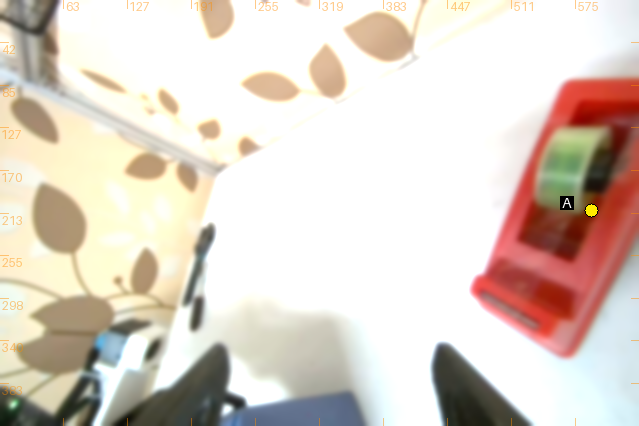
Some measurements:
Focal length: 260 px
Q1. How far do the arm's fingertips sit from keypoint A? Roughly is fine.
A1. 6 inches

